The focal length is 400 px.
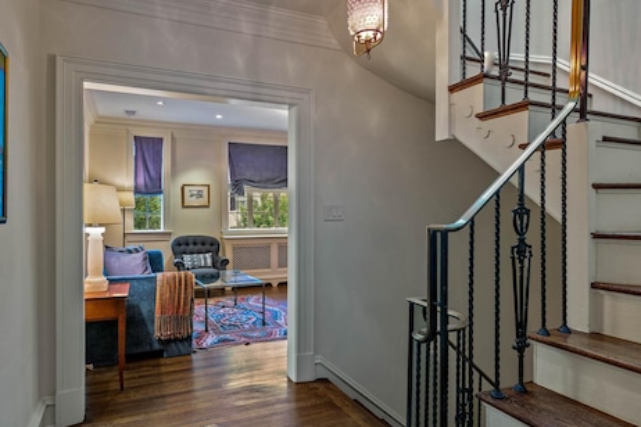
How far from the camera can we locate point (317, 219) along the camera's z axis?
9.78 ft

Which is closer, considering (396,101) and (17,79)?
(17,79)

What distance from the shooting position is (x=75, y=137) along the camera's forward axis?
7.39 feet

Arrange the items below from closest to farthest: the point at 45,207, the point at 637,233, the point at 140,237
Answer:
the point at 637,233
the point at 45,207
the point at 140,237

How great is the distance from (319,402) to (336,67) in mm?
2397

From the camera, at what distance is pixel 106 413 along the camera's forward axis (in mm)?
2440

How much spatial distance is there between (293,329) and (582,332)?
1.82 meters

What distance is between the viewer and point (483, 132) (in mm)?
2089

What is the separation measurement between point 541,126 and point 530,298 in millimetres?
1288

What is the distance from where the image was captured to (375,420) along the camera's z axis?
8.30 feet

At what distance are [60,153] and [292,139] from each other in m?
1.49

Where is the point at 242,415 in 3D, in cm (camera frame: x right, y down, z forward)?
(-49, 125, 248)

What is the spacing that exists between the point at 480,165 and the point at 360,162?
2.84 ft

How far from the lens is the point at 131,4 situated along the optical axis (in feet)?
7.88

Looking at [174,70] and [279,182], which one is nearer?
[174,70]

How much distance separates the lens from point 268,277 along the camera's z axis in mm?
6914

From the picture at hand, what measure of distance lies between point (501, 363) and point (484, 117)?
177 cm

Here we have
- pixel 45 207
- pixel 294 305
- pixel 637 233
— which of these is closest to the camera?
pixel 637 233

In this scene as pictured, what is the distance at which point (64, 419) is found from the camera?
2244 millimetres

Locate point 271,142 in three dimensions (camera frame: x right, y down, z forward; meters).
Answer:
(-0.91, -1.29, 7.16)

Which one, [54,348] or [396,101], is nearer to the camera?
[54,348]

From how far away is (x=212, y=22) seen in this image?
263 cm

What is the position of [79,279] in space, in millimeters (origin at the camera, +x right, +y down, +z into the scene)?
(-1445, 394, 2304)
